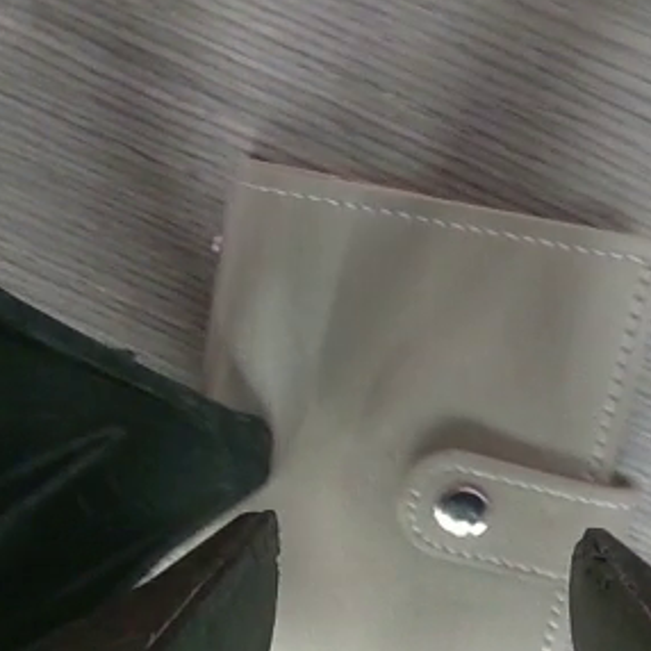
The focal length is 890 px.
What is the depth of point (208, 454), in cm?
15.6
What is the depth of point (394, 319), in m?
0.170
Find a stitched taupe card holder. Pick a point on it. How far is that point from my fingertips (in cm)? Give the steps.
Where the fingertips would meet: pixel (419, 544), depth ≈ 14.9 cm
Stitched taupe card holder: pixel (435, 356), depth ≈ 17.1 cm
Ahead = object depth − fingertip depth = 17.1 − 14.9 = 2.2 cm
Right of the fingertips ≈ 0.3 cm
Down from the fingertips ≈ -3.3 cm
Total distance = √(ahead² + right² + down²) = √(2.2² + 0.3² + (-3.3)²) = 4.0 cm
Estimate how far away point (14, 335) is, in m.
0.116
